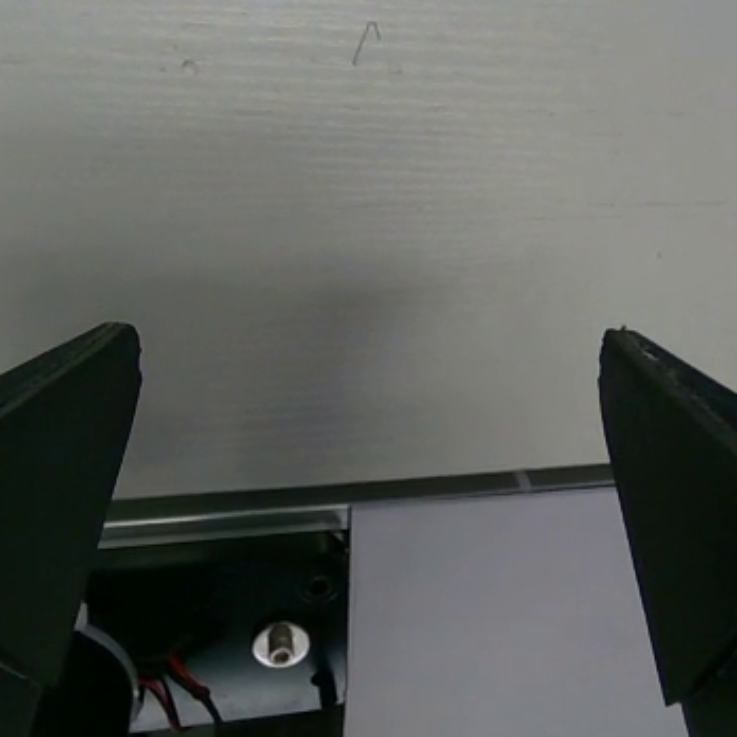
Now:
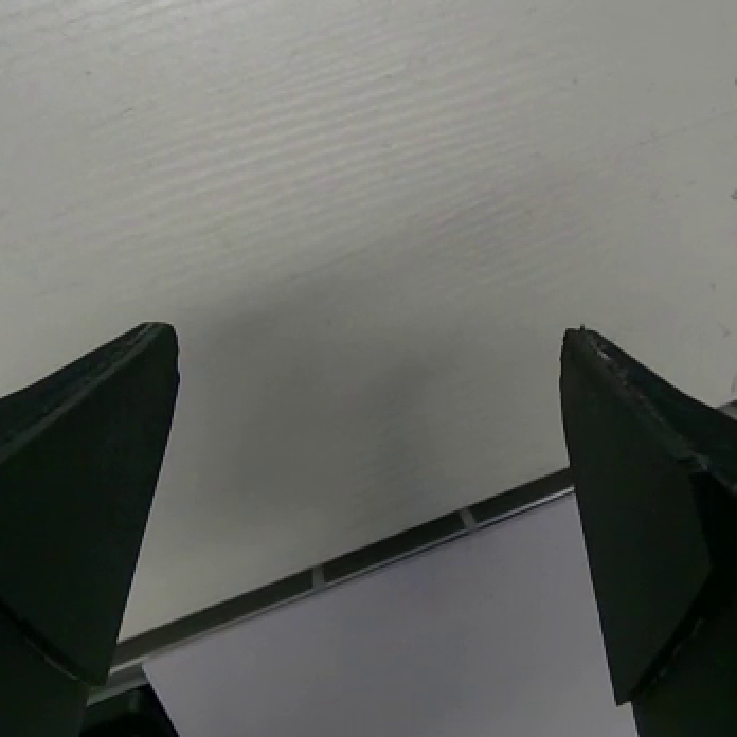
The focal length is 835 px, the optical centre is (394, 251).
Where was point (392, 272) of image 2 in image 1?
[731, 231]
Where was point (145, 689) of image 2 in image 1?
[328, 533]
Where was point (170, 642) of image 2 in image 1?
[377, 498]
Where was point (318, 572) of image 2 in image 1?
[533, 475]
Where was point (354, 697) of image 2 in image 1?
[509, 594]
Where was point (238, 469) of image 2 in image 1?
[518, 360]
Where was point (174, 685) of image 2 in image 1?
[366, 538]
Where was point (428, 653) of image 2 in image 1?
[587, 574]
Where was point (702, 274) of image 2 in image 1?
out of view
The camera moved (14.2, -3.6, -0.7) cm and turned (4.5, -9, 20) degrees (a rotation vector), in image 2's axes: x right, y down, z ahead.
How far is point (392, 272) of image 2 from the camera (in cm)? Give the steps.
In image 1: (731, 231)
Lens distortion: small
Corrected for the turn = (731, 231) rotated by (-4.5, 9, -20) degrees = (872, 150)
Parallax in x = 872 - 392 = 480 px
Pixels from centre = 872 - 394 = 478 px
Depth = (focal length * move right - pixels from centre * move ahead) / parallax = (835 * 14.2 - 478 * (-0.7)) / 480 = (11857 - (-334.6)) / 480 = 12191.6 / 480 = 25.4 cm
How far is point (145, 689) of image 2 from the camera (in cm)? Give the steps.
In image 1: (328, 533)
Lens distortion: small
Corrected for the turn = (328, 533) rotated by (-4.5, 9, -20) degrees = (573, 593)
Parallax in x = 573 - 145 = 428 px
Pixels from centre = 573 - 394 = 179 px
Depth = (focal length * move right - pixels from centre * move ahead) / parallax = (835 * 14.2 - 179 * (-0.7)) / 428 = (11857 - (-125.3)) / 428 = 11982.3 / 428 = 28.0 cm
